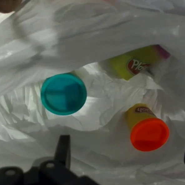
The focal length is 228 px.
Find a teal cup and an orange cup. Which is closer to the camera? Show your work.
Teal cup: pixel (64, 93), depth ~ 25.2 cm
Orange cup: pixel (146, 129), depth ~ 29.4 cm
Compare the depths: 25.2 < 29.4
Closer: teal cup
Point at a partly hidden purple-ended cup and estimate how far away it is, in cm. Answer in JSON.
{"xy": [139, 61], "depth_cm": 25.3}
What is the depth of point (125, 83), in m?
0.302
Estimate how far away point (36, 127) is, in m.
0.319
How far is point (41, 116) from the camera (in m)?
0.316
